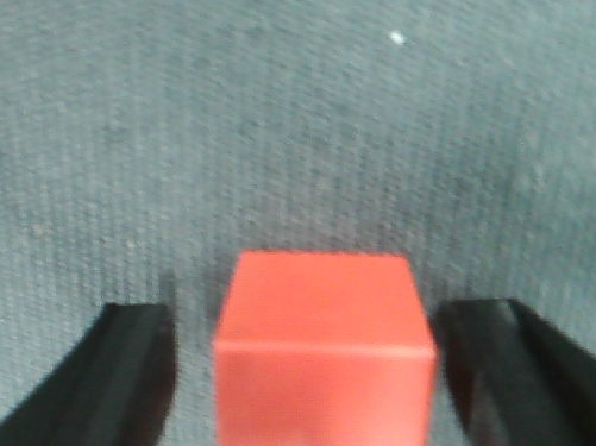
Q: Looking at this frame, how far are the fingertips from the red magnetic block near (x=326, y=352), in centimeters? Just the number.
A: 3.2
